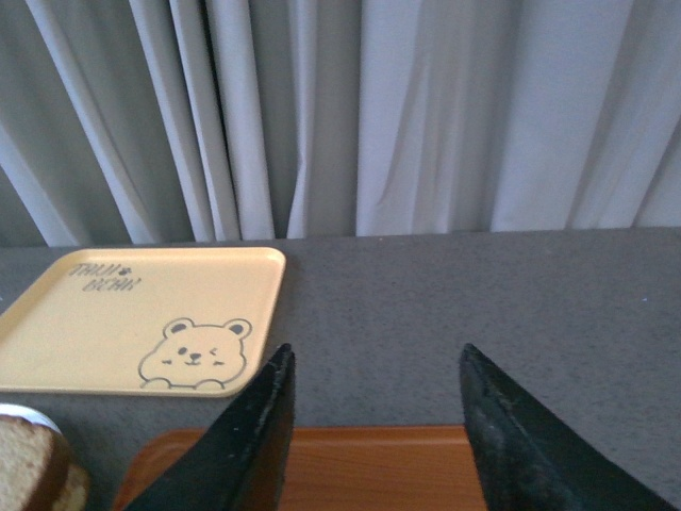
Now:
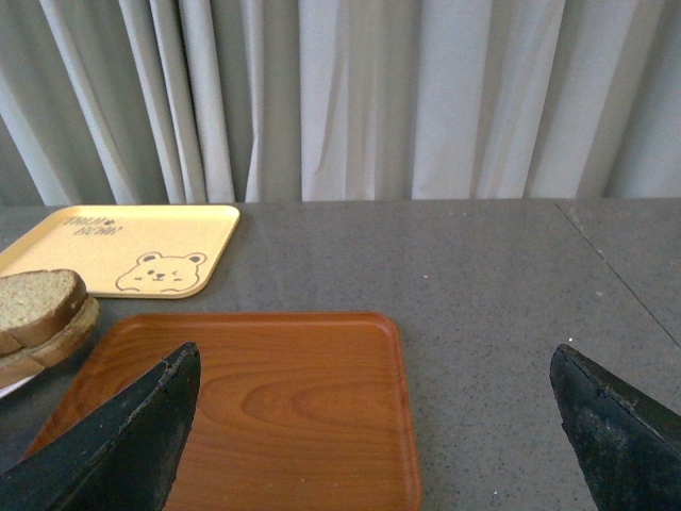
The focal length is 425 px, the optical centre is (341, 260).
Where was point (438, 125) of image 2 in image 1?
[539, 143]
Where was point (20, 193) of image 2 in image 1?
[18, 231]
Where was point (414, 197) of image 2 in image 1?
[496, 229]
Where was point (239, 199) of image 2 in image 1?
[280, 235]
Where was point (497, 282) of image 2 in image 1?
[641, 362]
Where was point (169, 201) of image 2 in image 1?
[195, 238]
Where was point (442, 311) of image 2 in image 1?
[581, 414]
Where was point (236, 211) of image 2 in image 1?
[281, 255]
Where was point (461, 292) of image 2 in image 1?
[597, 379]
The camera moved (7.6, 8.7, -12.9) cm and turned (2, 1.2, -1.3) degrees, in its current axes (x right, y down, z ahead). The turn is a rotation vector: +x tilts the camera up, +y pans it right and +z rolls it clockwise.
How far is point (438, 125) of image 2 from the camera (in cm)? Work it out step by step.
In image 1: (539, 143)
Lens distortion: small
Corrected for the turn = (539, 143) rotated by (-2, -1.2, 1.3) degrees = (529, 164)
Parallax in x = 529 − 438 = 91 px
Pixels from centre = 529 − 341 = 188 px
Depth = (focal length × move right − pixels from centre × move ahead) / parallax = (425 × 7.6 − 188 × (-12.9)) / 91 = (3230 − (-2425.2)) / 91 = 5655.2 / 91 = 62.1 cm
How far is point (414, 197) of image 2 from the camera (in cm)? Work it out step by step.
In image 1: (496, 229)
Lens distortion: small
Corrected for the turn = (496, 229) rotated by (-2, -1.2, 1.3) degrees = (486, 247)
Parallax in x = 486 − 414 = 72 px
Pixels from centre = 486 − 341 = 145 px
Depth = (focal length × move right − pixels from centre × move ahead) / parallax = (425 × 7.6 − 145 × (-12.9)) / 72 = (3230 − (-1870.5)) / 72 = 5100.5 / 72 = 70.8 cm
